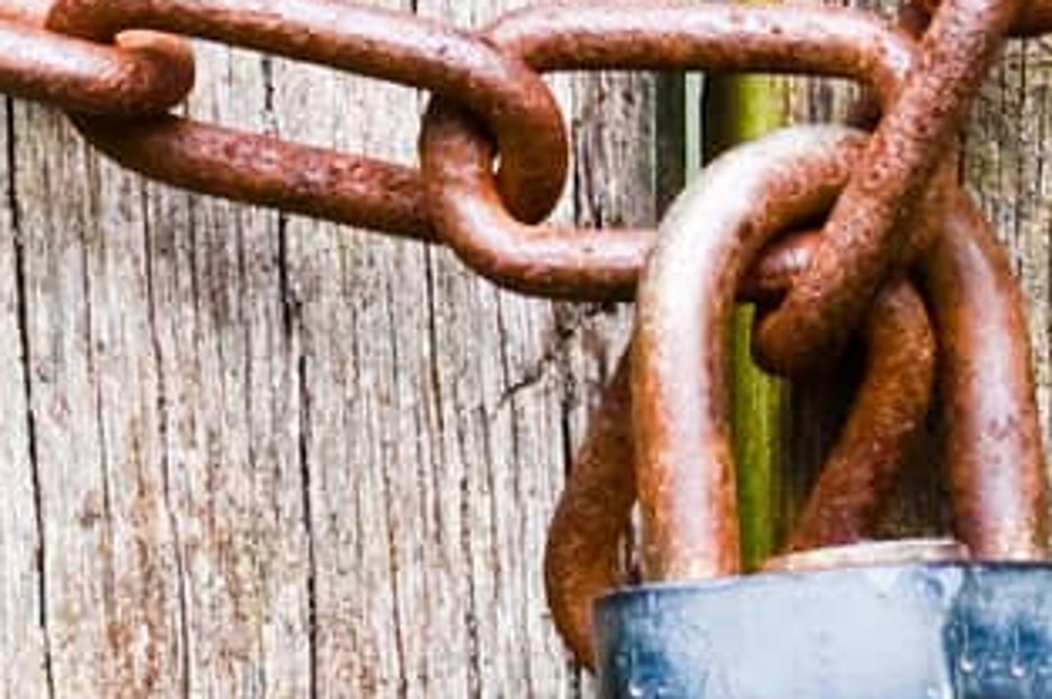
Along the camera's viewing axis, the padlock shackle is 642 millimetres out.
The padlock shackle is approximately 48 millimetres in width.
